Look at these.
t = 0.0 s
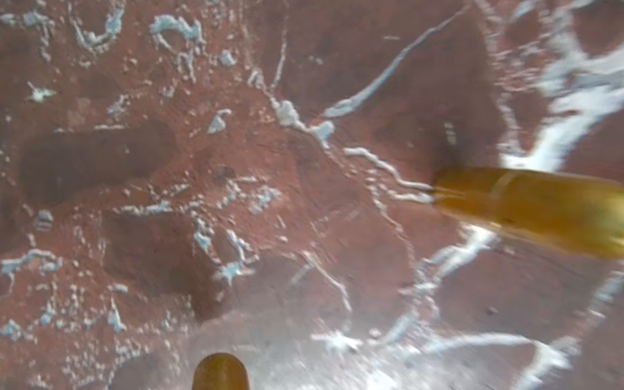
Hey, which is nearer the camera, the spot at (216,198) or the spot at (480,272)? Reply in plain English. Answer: Pretty sure it's the spot at (216,198).
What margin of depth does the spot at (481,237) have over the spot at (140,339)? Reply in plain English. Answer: By about 1.4 inches.
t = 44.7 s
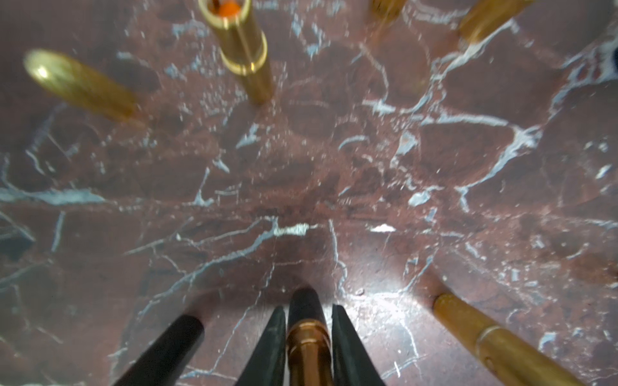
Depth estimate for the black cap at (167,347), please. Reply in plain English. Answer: Looks like 4.0 inches.
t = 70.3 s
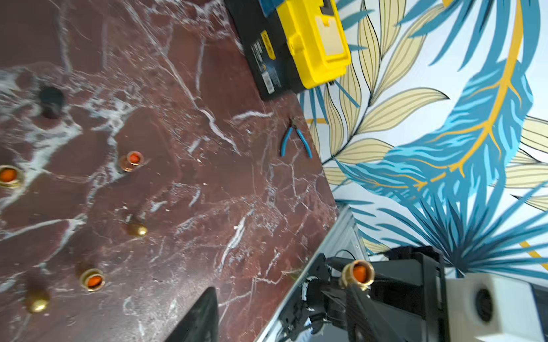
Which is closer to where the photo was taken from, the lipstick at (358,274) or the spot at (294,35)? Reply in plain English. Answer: Going with the lipstick at (358,274).
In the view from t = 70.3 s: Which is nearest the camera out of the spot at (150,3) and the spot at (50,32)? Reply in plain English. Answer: The spot at (50,32) is closer.
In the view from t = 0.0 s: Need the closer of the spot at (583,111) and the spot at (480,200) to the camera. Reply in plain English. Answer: The spot at (480,200) is in front.
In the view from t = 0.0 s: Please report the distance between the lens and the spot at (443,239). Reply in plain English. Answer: The camera is 7.2 inches from the spot at (443,239).
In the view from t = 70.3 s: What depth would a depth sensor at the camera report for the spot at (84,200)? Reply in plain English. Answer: Maybe 11.5 inches.
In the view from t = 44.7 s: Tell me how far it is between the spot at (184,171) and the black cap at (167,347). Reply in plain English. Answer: Straight line: 3.3 inches.
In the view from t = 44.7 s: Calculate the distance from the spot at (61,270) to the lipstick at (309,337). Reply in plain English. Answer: Around 5.7 inches, point to point.
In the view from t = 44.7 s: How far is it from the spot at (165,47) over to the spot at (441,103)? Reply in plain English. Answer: Estimated: 6.5 inches.
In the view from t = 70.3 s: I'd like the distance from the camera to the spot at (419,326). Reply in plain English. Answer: Somewhere near 6.8 inches.
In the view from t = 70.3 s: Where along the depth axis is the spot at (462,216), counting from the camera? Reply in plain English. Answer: Estimated at 21.9 inches.
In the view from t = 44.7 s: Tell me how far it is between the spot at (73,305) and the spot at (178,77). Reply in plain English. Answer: Straight line: 5.3 inches.
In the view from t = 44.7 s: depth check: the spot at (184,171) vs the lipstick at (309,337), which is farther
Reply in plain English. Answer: The spot at (184,171) is deeper.
